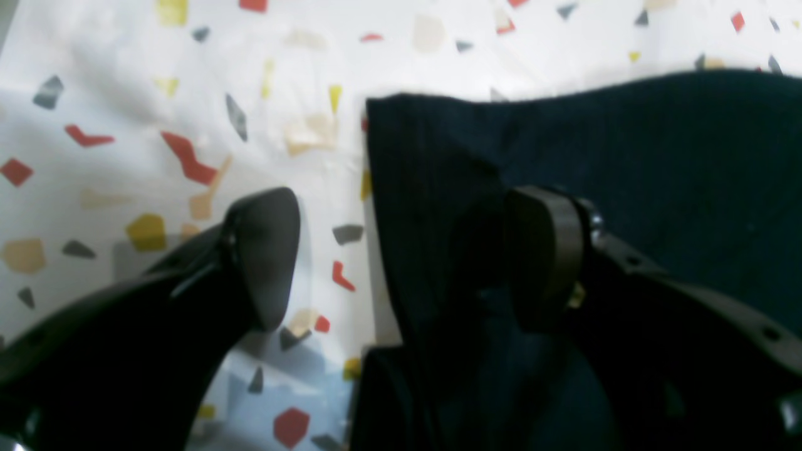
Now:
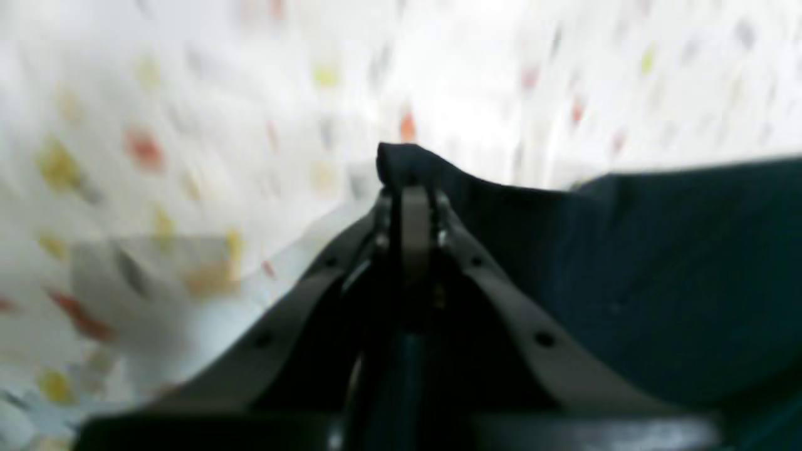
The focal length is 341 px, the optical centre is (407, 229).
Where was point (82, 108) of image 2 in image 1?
out of view
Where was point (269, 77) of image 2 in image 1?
out of view
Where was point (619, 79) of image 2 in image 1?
out of view
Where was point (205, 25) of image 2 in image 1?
out of view
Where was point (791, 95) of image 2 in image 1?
out of view
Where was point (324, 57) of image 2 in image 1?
out of view
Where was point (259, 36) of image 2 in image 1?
out of view
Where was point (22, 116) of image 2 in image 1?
out of view
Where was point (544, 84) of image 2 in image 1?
out of view
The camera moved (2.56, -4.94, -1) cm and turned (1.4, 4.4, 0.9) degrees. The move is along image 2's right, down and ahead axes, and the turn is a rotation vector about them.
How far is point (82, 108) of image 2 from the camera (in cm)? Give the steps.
Match in image 1: out of view, so can't triangulate
Depth by eye ≈ 11.5 cm
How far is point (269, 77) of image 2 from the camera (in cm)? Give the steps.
Match in image 1: out of view, so can't triangulate
Depth by eye ≈ 12.5 cm
